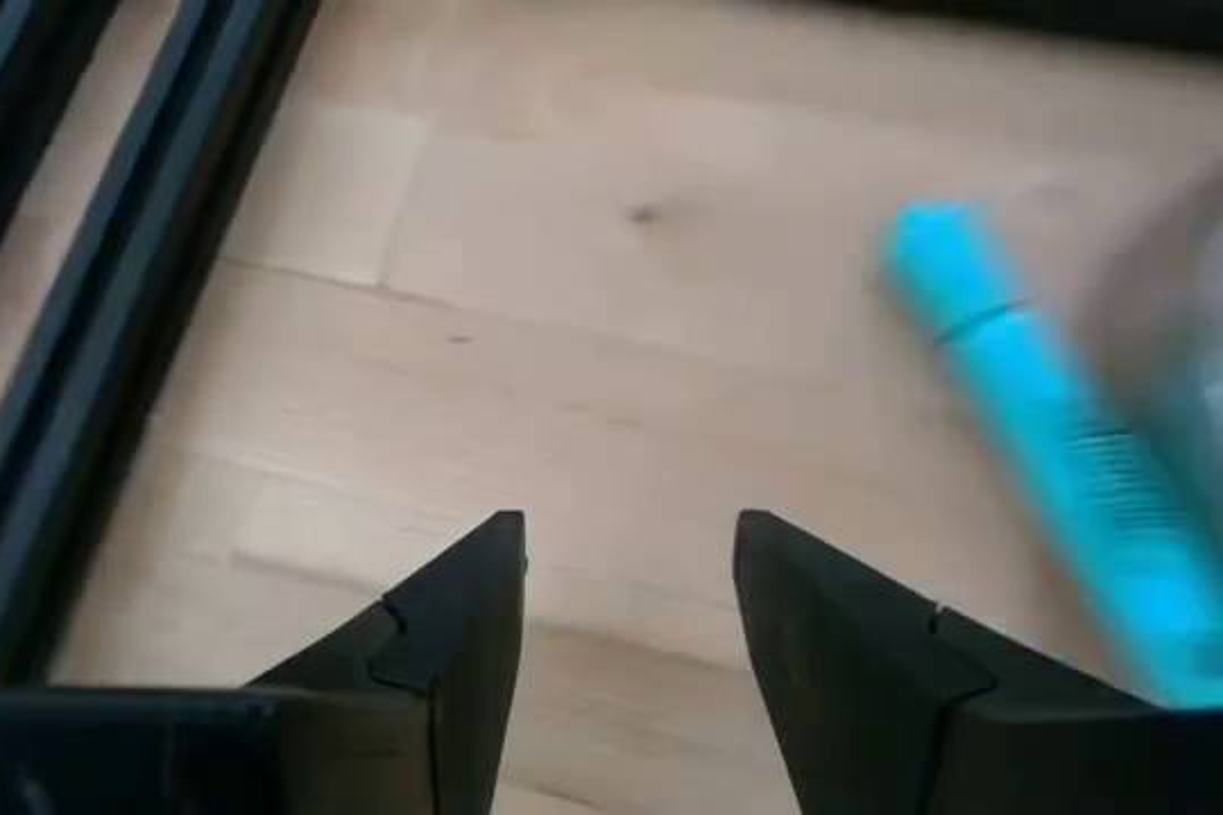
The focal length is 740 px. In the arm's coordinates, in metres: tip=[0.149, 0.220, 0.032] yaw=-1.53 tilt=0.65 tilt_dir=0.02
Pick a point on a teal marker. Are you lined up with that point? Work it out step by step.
Teal marker: pixel (1042, 453)
Going straight down, the gripper lands at: (588, 570)
Offset right in the picture ≈ 0.087 m
Offset up in the picture ≈ 0.019 m
Picture right, in the arm's axes = (cos(yaw), sin(yaw)) = (cos(-1.53), sin(-1.53)) = (0.041, -0.999)
Picture up, in the arm's axes = (-sin(yaw), cos(yaw)) = (0.999, 0.041)
Move = offset right · picture right + offset up · picture up = 0.087 · (0.041, -0.999) + 0.019 · (0.999, 0.041) = (0.023, -0.086) m
Goal = tip + move = (0.149, 0.220) + (0.023, -0.086) = (0.172, 0.134) m
Distance to move = √(0.023² + (-0.086)²) = 0.089 m
Lined up (within 0.02 m)? 0.089 ≥ 0.02, so no
